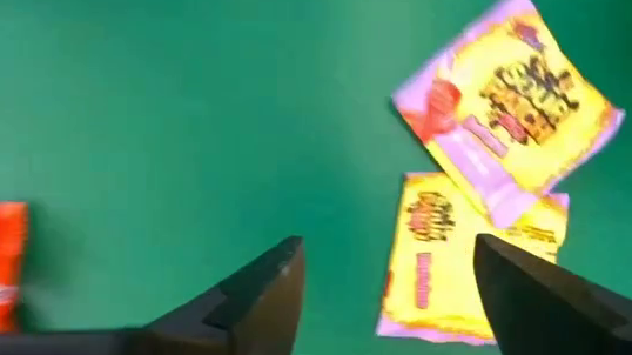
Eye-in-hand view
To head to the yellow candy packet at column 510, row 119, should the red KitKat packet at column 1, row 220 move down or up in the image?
Up
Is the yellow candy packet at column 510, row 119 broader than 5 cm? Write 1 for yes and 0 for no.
1
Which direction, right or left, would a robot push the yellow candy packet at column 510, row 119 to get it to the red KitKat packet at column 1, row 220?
Left
